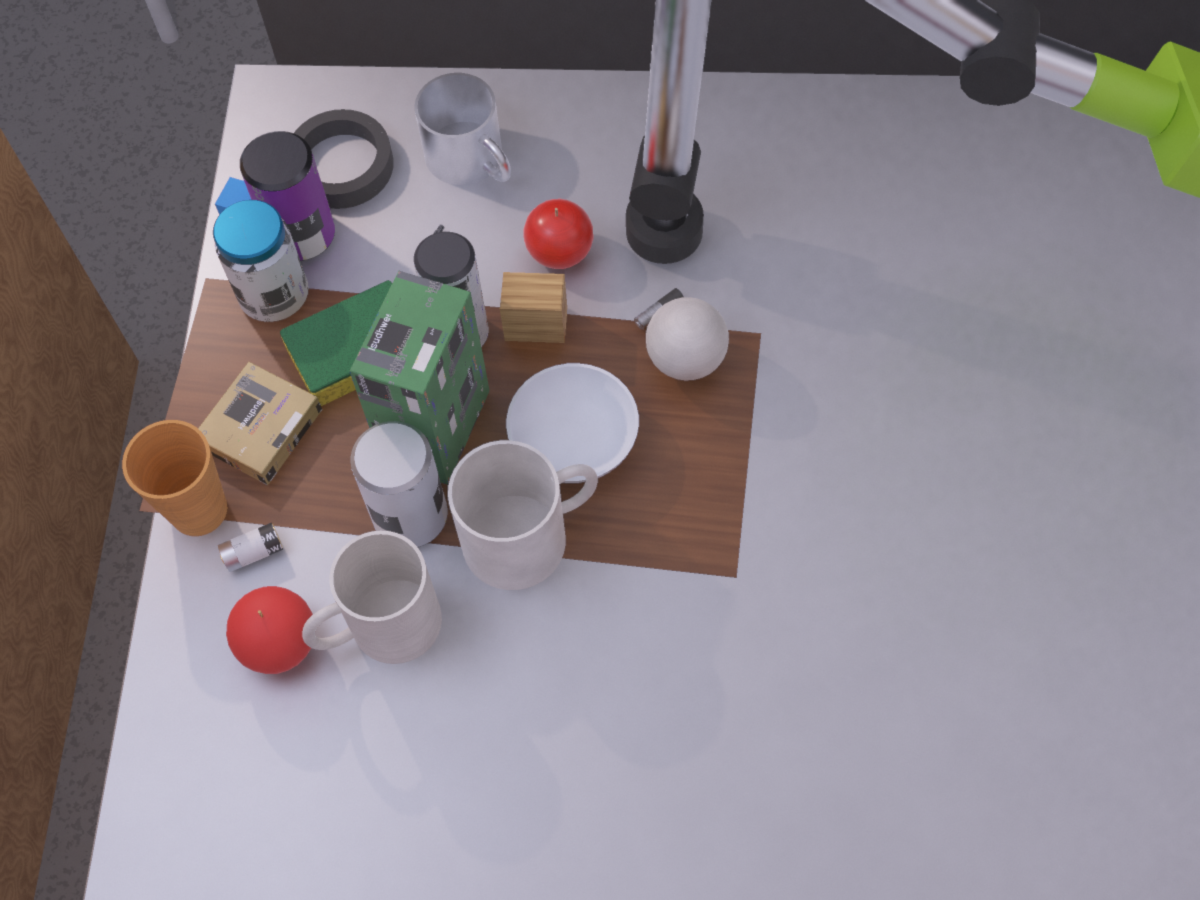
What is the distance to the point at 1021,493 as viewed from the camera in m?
1.379

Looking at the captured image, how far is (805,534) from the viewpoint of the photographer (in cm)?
136.7

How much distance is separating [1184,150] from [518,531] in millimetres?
619

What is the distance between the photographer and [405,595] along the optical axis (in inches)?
53.08

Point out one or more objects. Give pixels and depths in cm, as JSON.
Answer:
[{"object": "can", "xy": [290, 188], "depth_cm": 140.2}, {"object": "bowl", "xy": [575, 417], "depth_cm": 141.9}]

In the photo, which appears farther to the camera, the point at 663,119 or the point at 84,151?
the point at 84,151

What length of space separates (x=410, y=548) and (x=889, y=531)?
416 millimetres

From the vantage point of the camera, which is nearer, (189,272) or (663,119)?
(663,119)

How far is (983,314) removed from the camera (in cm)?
145.9

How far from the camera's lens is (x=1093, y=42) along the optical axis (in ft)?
5.679

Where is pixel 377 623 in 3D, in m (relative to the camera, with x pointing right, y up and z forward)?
(-0.175, -0.136, 1.236)

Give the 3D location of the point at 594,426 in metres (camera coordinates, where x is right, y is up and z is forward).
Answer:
(-0.005, 0.021, 1.414)

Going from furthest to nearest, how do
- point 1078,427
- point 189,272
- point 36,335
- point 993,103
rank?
point 189,272 → point 36,335 → point 1078,427 → point 993,103

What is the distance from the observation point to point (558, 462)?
1399mm

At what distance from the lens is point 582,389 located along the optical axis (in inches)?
55.95

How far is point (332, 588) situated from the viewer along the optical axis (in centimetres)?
124.4

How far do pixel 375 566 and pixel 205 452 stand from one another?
0.573ft

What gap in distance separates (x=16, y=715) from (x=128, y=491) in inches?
15.58
